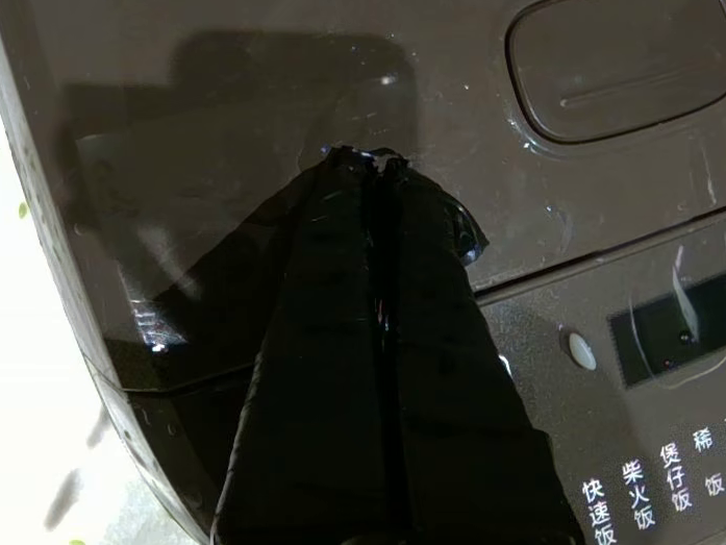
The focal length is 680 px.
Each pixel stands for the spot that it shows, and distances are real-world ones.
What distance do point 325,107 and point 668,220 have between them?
76 millimetres

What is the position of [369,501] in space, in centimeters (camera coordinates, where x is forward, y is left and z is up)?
(7.4, -0.1, -2.4)

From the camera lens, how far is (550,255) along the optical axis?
13.8cm

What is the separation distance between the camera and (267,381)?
0.281 ft

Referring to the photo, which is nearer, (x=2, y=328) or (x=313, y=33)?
(x=313, y=33)

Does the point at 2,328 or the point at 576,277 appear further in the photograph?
the point at 2,328

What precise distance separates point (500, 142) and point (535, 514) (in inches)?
3.15

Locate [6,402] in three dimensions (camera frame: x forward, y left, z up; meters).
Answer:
(0.279, 0.151, -0.056)

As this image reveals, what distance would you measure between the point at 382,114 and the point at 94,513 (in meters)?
0.241

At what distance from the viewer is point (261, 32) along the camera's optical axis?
0.123 metres

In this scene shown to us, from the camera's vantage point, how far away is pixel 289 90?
124mm

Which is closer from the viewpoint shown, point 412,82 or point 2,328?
point 412,82

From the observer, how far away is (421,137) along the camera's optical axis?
0.130 meters

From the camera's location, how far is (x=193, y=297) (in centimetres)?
11.9

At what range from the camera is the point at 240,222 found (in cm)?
12.0

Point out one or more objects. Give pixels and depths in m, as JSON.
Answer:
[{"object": "oblong button", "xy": [622, 57], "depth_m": 0.143}]

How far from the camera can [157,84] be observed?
11.7cm
